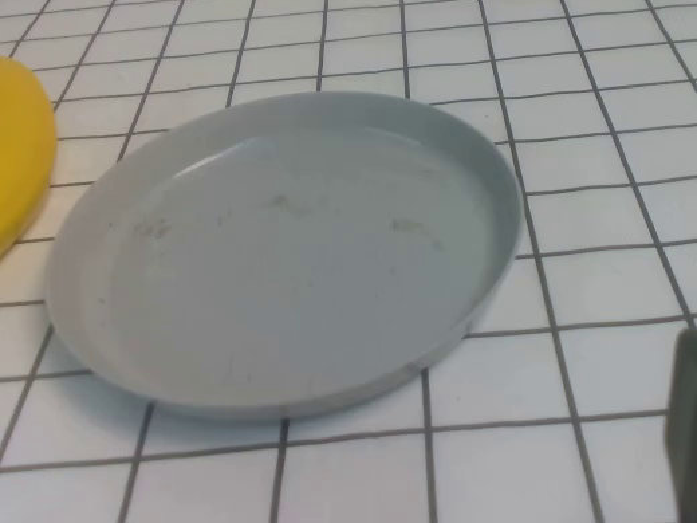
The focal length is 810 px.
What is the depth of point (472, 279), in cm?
31.3
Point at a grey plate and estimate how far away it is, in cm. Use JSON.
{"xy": [296, 250], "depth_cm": 33.7}
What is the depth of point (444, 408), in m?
0.273
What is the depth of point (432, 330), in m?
0.296
